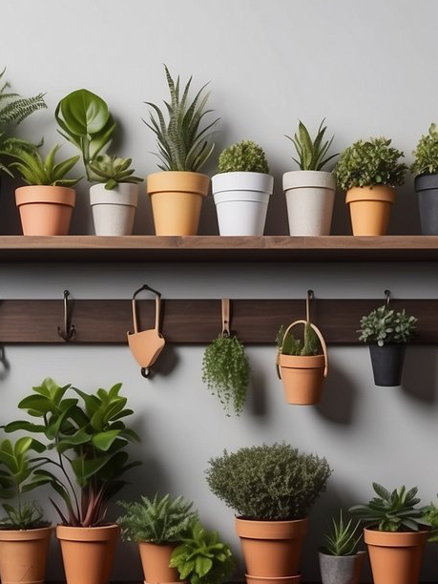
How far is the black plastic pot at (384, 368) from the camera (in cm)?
209.4
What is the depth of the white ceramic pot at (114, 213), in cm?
208.6
